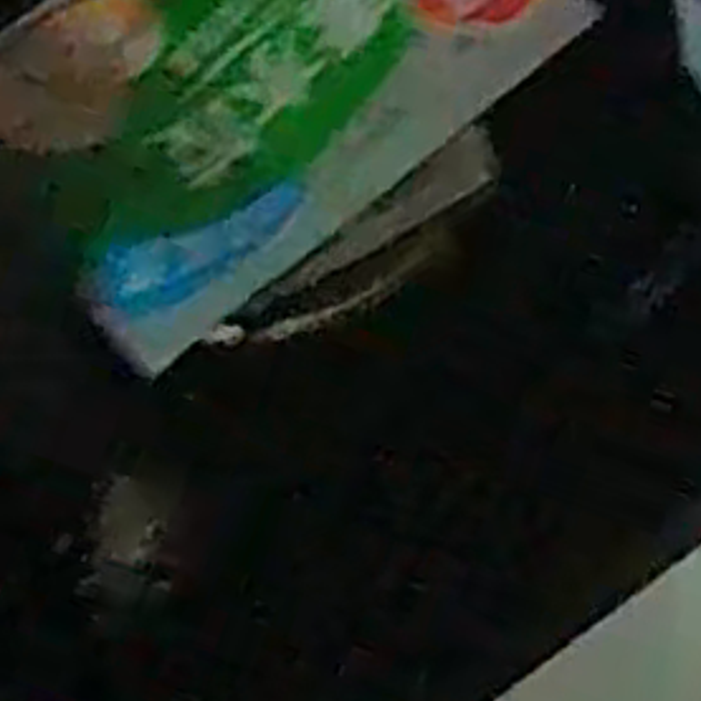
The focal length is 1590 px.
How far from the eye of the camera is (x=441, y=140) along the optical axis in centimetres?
74.0

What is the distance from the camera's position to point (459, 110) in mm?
741

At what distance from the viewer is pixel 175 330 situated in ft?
2.292

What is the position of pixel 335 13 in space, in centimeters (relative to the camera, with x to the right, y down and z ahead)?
(-0.8, -16.7, 77.6)

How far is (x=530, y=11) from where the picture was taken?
2.449 ft

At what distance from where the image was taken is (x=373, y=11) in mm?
771

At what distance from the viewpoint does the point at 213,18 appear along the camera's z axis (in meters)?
0.782

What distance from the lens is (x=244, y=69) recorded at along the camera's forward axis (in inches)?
30.21

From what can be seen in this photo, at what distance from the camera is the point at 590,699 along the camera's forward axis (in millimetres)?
1046

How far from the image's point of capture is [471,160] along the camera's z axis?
751 millimetres
